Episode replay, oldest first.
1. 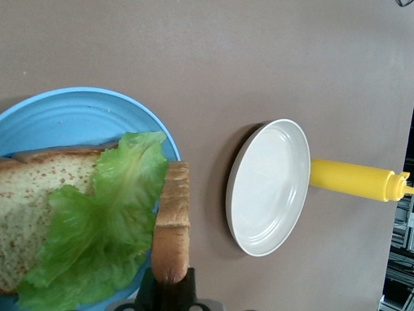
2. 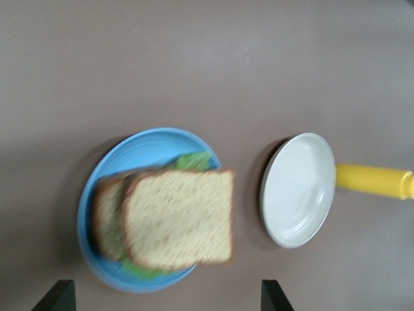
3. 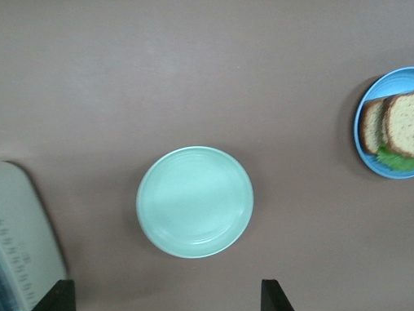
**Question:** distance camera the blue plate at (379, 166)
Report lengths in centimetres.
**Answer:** I'd say 59.2 cm.

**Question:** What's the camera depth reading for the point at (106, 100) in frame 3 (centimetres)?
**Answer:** Roughly 51.2 cm.

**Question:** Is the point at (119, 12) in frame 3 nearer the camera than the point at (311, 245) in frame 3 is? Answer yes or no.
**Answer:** Yes.

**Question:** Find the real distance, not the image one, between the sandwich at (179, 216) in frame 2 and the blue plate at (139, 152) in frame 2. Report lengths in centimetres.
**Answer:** About 9.0 cm apart.

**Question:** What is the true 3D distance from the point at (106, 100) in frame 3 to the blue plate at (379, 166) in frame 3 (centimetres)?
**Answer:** I'd say 49.9 cm.

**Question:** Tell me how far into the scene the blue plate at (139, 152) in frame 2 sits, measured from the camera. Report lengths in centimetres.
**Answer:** It's about 37.4 cm away.

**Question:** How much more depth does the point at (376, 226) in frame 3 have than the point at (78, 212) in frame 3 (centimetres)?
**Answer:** Estimated 9.7 cm.

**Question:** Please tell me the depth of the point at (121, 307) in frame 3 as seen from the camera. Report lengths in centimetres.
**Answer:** Approximately 56.8 cm.

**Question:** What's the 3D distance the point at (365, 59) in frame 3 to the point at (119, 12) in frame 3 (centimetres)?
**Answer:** About 42.7 cm apart.

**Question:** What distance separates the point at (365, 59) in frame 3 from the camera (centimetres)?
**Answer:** 57.4 cm or so.

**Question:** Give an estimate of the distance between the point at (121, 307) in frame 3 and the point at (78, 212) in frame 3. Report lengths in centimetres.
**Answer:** I get 20.1 cm.

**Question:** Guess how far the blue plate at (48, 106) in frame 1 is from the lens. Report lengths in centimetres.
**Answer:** It's roughly 22.8 cm from the lens.

